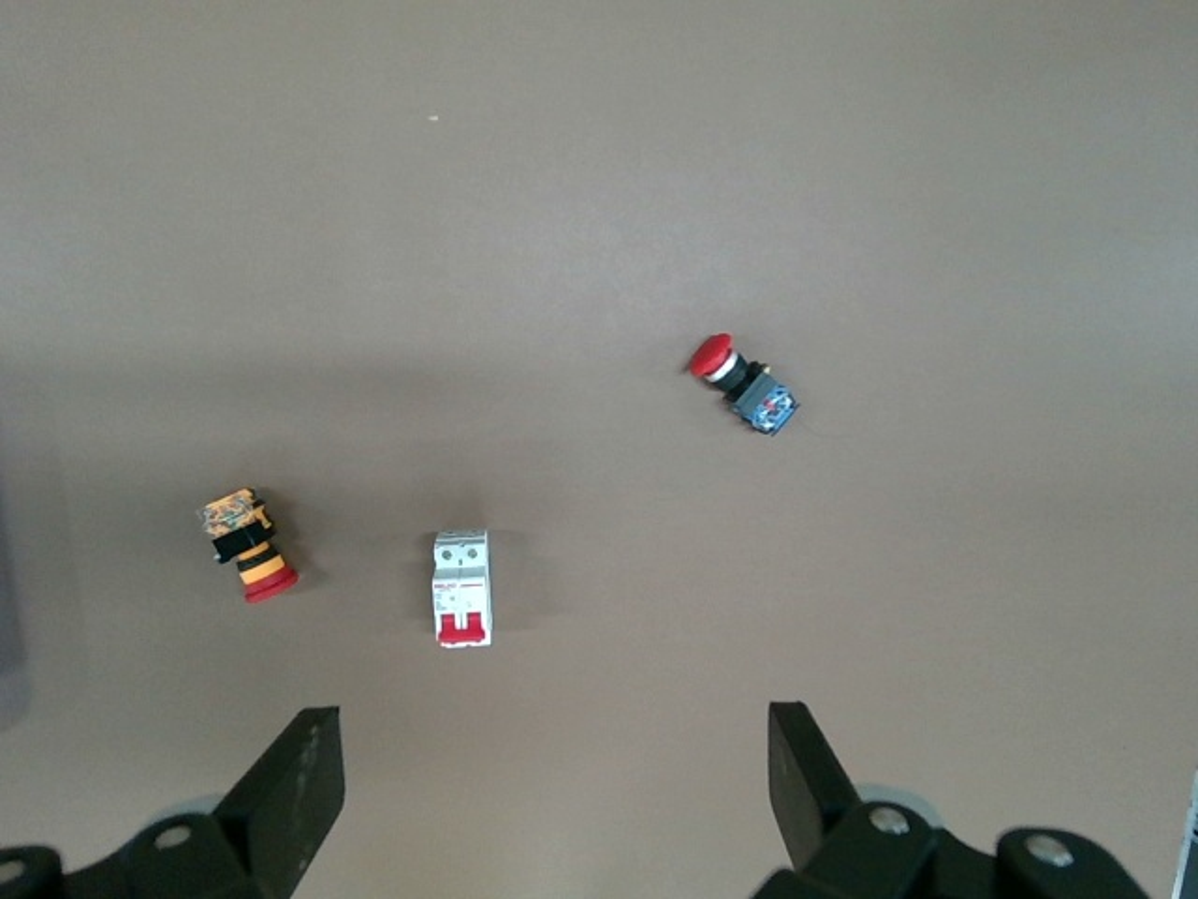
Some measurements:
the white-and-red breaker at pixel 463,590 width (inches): 1.6
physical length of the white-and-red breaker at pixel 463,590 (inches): 3.1
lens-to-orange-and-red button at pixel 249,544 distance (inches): 19.6
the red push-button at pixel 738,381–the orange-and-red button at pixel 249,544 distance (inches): 14.2
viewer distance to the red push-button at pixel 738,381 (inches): 20.4
